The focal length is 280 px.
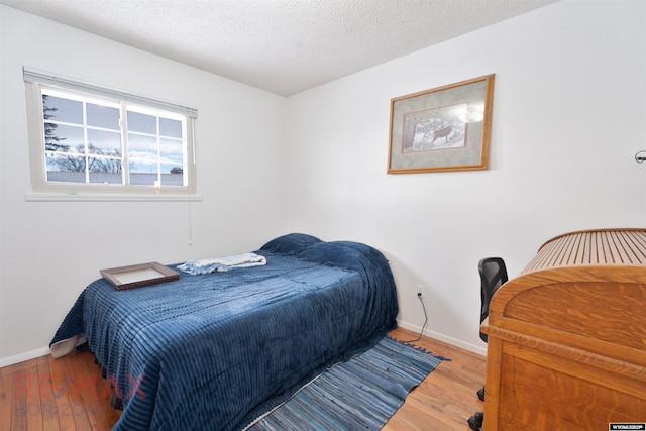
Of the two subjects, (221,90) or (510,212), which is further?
(221,90)

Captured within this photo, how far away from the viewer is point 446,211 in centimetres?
238

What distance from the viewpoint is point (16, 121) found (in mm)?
1984

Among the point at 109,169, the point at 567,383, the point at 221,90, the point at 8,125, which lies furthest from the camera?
the point at 221,90

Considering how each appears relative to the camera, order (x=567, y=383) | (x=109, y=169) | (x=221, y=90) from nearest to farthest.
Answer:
1. (x=567, y=383)
2. (x=109, y=169)
3. (x=221, y=90)

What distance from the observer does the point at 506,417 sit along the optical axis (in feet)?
2.32

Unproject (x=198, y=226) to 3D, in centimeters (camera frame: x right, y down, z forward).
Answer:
(-133, 12, 296)

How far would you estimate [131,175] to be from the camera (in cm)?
257

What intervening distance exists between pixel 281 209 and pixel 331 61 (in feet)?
6.27

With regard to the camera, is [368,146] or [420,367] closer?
[420,367]

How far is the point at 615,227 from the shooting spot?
64.8 inches

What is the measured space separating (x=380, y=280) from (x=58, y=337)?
257 centimetres

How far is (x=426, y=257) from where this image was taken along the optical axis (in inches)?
98.8

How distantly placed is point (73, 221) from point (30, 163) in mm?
499

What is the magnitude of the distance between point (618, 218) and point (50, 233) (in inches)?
154

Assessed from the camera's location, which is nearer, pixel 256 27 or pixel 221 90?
pixel 256 27

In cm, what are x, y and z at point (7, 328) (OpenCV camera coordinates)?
(-227, 81, 200)

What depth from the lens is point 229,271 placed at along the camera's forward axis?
247 cm

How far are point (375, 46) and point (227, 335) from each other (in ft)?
8.27

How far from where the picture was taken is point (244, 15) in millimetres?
2004

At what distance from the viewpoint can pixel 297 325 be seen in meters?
1.78

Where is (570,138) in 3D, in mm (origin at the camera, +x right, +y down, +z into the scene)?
(1628, -504, 1826)

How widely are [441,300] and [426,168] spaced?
1.17 m
